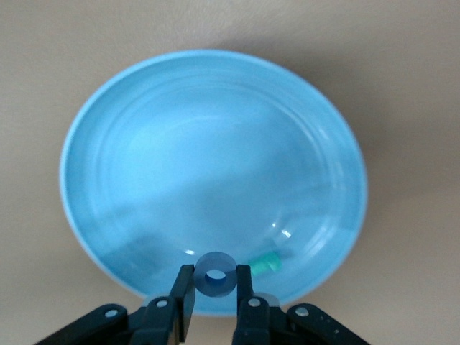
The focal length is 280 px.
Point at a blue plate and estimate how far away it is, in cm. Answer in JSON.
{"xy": [203, 151], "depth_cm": 18.9}
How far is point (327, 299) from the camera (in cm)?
24.9
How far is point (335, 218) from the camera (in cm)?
19.4
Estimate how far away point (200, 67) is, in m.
0.156
